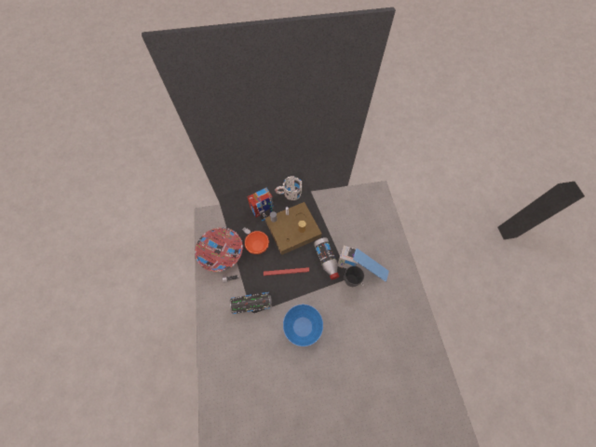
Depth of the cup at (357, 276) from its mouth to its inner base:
6.8cm
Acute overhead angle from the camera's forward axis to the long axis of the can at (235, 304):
81 degrees
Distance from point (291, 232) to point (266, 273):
17.2cm
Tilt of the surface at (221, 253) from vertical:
90 degrees
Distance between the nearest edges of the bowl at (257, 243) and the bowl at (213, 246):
1.3cm
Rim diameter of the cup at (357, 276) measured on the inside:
6.1cm
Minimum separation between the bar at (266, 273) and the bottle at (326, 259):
4.6cm
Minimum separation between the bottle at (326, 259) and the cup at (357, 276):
1.7cm
